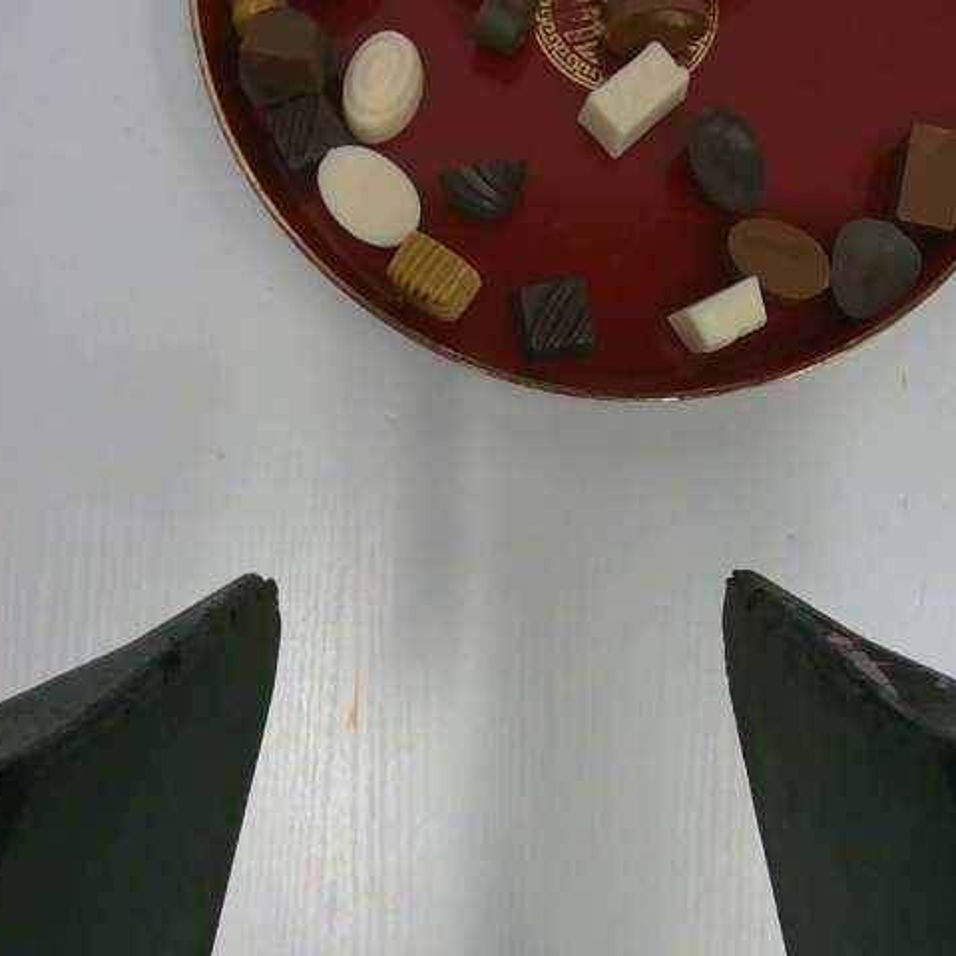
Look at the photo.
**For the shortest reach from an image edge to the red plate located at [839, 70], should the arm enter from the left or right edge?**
Right

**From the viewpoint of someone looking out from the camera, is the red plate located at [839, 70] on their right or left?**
Right

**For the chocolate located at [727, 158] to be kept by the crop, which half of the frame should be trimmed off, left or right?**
Left

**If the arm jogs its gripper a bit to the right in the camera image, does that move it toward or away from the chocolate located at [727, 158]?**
Toward

